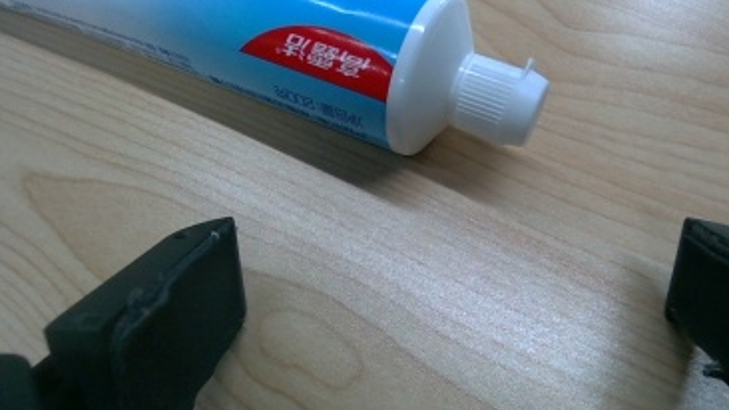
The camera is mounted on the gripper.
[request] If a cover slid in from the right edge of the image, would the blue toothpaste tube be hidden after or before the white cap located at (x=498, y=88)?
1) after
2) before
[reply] 1)
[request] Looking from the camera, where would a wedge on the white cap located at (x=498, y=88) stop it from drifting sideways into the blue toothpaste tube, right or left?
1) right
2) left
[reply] 2)
